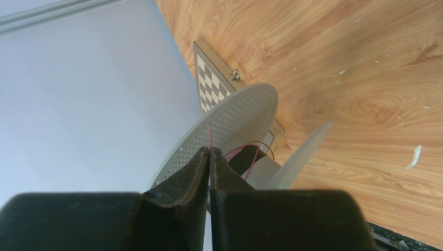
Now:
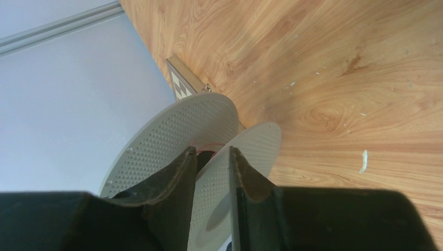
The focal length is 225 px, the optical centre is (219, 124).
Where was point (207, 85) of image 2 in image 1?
[235, 70]
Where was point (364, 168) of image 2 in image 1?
[413, 164]
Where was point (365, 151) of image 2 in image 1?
[419, 146]
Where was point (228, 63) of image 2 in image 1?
[266, 48]
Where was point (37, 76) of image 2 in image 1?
[59, 51]
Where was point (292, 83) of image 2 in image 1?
[341, 72]
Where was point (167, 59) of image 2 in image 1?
[195, 42]
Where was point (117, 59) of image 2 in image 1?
[139, 40]
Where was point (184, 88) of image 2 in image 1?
[210, 72]
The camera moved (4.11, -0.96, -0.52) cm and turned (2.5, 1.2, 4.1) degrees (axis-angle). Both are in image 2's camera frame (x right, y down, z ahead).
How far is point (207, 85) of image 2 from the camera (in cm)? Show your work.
Match in image 1: (235, 70)
Lens distortion: small
Corrected for the turn = (235, 70) rotated by (-2.5, -1.2, -4.1) degrees = (227, 80)
Disparity in x = 227 - 207 = 20 px
Pixels from centre = 227 - 219 = 8 px
Depth = (focal length * move right - pixels from centre * move ahead) / disparity = (225 * 4.11 - 8 * (-0.52)) / 20 = (924.75 - (-4.16)) / 20 = 928.91 / 20 = 46.4 cm
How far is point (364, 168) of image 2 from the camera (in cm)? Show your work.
Match in image 1: (413, 164)
Lens distortion: small
Corrected for the turn = (413, 164) rotated by (-2.5, -1.2, -4.1) degrees = (409, 160)
Disparity in x = 409 - 364 = 45 px
Pixels from centre = 409 - 219 = 190 px
Depth = (focal length * move right - pixels from centre * move ahead) / disparity = (225 * 4.11 - 190 * (-0.52)) / 45 = (924.75 - (-98.8)) / 45 = 1023.55 / 45 = 22.7 cm
